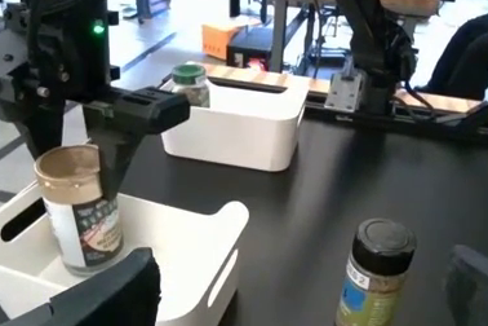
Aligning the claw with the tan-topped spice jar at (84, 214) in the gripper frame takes 6.3 in left and 3.0 in down.
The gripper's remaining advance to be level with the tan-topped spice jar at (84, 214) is 8.8 in.
